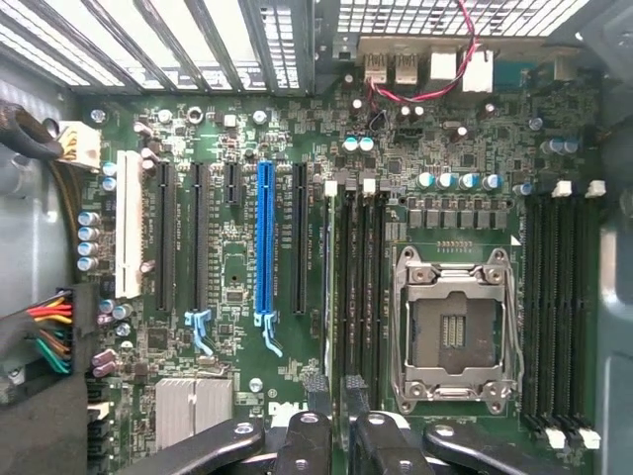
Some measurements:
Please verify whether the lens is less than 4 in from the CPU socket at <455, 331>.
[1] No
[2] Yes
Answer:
[1]
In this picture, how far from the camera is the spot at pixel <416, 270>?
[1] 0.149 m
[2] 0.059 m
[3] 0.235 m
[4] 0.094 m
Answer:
[3]
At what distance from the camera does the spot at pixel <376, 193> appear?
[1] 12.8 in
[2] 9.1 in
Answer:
[2]
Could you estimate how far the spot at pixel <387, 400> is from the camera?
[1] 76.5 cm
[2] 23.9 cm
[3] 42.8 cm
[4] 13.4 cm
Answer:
[2]
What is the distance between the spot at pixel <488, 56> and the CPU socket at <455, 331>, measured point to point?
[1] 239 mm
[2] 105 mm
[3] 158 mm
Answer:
[3]
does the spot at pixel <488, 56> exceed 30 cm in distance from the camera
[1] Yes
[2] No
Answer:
[2]
